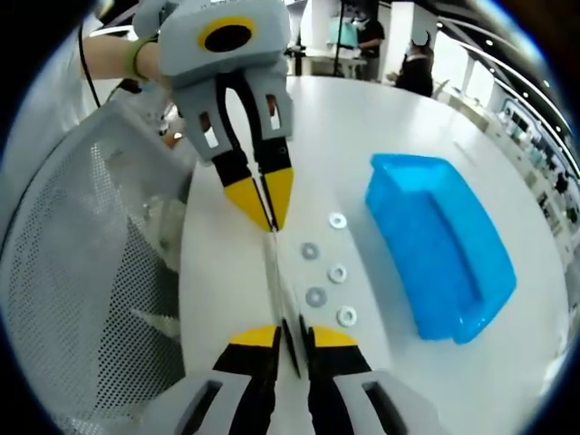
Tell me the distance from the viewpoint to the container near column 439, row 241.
About 0.16 m from the camera.
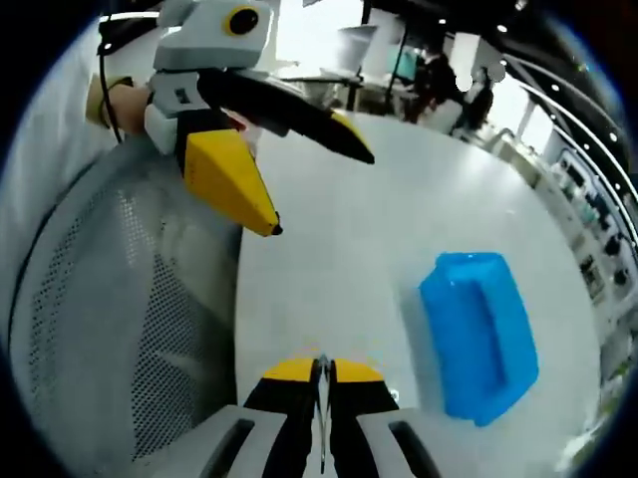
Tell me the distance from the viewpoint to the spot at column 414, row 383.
About 0.16 m from the camera.
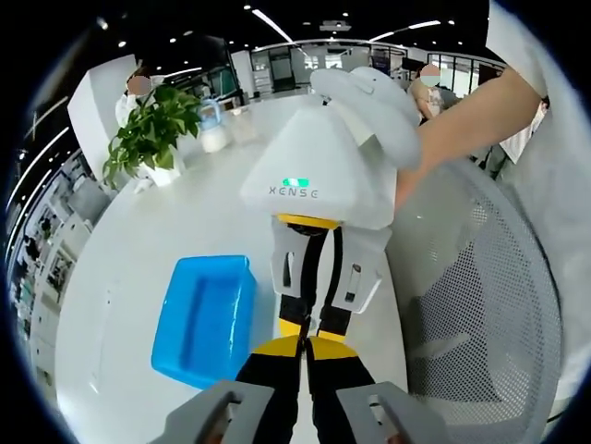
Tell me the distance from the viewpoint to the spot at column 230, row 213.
About 0.38 m from the camera.
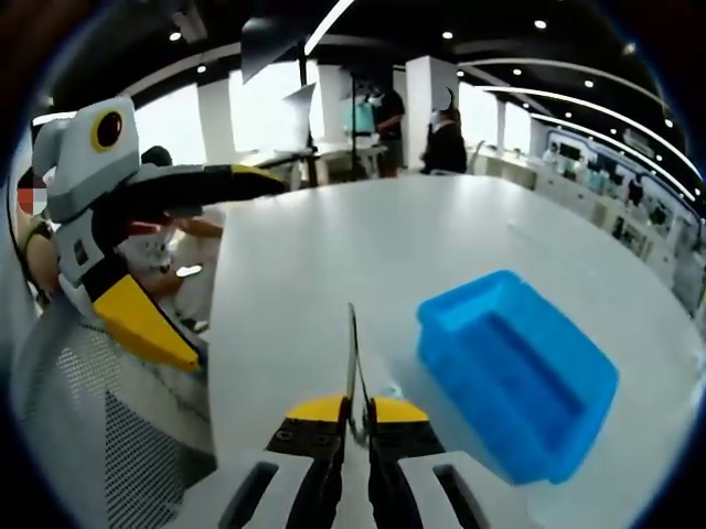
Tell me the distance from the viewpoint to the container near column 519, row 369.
About 0.17 m from the camera.
